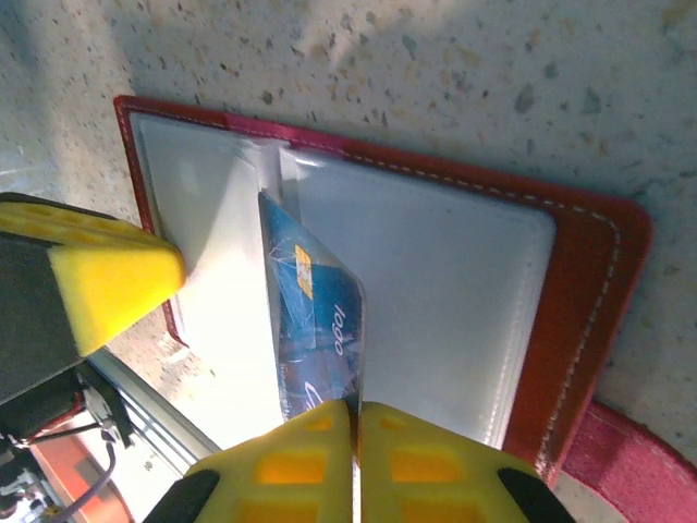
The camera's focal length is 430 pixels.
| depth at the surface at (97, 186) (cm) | 19.8 |
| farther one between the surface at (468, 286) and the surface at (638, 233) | surface at (468, 286) |
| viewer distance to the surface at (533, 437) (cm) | 9.0 |
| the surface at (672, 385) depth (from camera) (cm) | 7.2 |
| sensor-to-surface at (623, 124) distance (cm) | 6.2 |
